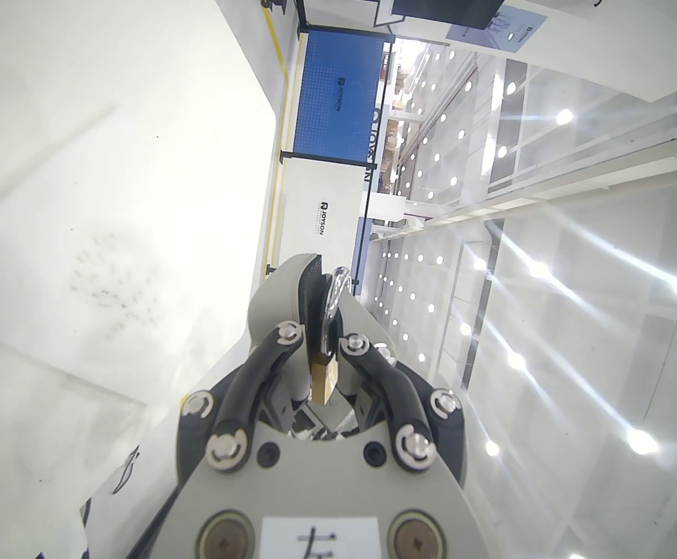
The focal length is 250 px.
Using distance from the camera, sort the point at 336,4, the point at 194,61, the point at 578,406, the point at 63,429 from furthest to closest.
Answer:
the point at 578,406 > the point at 336,4 > the point at 194,61 > the point at 63,429

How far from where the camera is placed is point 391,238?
35.189 ft

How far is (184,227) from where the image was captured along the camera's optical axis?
344 millimetres

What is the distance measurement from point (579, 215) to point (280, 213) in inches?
271.01

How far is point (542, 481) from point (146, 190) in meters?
9.221

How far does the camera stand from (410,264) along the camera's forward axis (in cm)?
1041.1

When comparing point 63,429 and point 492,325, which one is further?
point 492,325

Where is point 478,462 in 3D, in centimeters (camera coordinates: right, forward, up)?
(442.0, 715.3, -537.7)

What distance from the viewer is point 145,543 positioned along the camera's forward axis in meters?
1.354

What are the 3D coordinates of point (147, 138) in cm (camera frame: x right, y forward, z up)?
(-18.6, 24.8, 14.6)

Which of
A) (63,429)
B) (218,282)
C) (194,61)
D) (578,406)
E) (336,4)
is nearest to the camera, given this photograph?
(63,429)

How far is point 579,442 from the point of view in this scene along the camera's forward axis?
525.8cm

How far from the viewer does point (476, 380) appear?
7719 mm

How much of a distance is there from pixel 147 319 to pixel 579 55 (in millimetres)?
3977

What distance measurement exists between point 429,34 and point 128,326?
3570 millimetres

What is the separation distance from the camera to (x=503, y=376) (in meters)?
7.038

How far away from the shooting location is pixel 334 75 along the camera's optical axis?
2809 millimetres

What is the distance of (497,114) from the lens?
6.772m

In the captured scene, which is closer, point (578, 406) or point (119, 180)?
point (119, 180)

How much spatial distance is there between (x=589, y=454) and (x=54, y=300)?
8.668 meters

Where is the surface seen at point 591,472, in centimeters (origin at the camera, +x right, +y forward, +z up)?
(577.9, 490.1, -423.7)

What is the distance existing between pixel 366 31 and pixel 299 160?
1.563m

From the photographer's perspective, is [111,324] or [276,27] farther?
[276,27]
